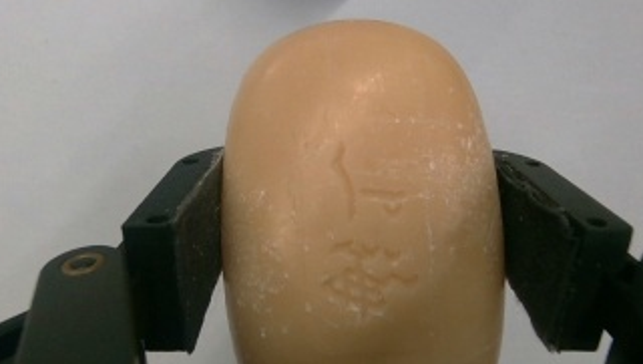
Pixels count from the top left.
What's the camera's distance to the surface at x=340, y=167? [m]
0.080 metres
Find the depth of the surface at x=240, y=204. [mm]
87 millimetres
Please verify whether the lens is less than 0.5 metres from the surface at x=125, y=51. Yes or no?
Yes
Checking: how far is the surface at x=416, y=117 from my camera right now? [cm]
8.4 centimetres
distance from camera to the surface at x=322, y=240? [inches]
3.1 inches
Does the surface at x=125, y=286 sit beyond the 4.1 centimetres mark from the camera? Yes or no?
Yes
